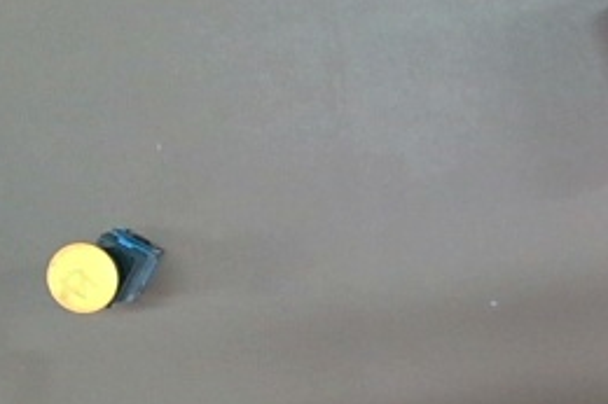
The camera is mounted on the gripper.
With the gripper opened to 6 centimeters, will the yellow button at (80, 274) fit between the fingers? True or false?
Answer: True
